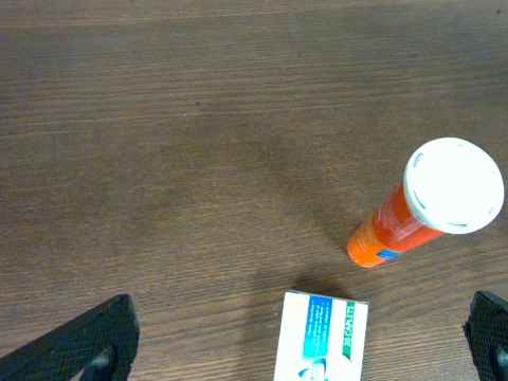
To tow the white cap @ [454, 186] further from the centre of the photo, which side of it should the rope be tied to, left or right?
[A] left
[B] right
B

Pushing it away from the image centre, which direction does the white cap @ [454, 186] go: right or left?
[A] left
[B] right
B

